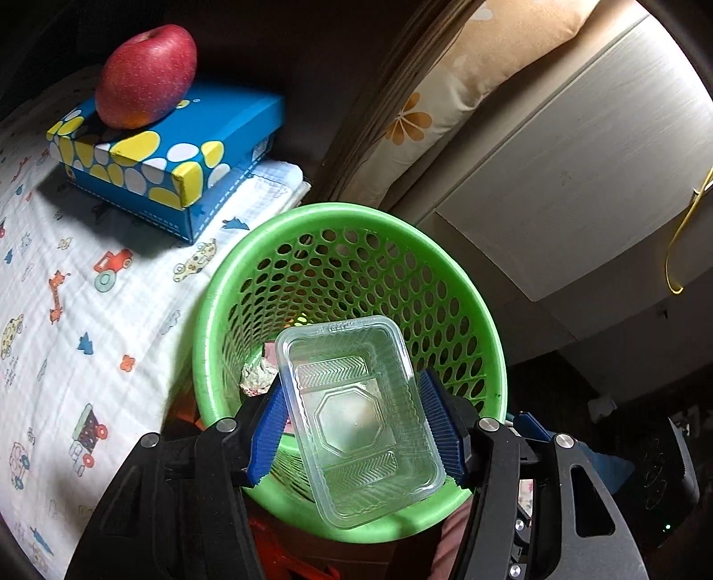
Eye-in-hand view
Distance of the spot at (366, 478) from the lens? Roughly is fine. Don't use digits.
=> one hundred five millimetres
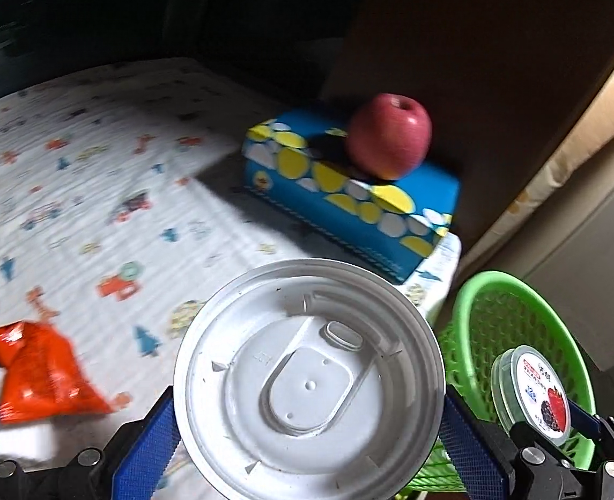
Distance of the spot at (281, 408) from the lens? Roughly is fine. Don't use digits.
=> one hundred one millimetres
